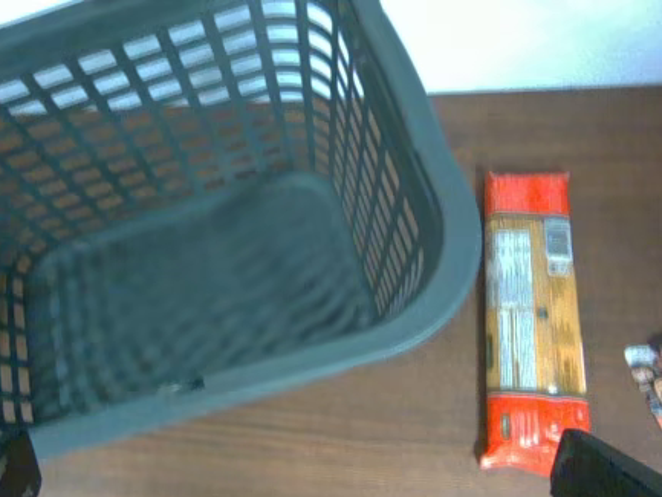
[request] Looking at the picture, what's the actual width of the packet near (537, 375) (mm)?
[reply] 85
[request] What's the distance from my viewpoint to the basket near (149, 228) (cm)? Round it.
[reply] 56
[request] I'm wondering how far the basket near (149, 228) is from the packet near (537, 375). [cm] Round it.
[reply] 43
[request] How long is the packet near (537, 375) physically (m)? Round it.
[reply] 0.30
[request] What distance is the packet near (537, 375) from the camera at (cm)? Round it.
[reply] 46
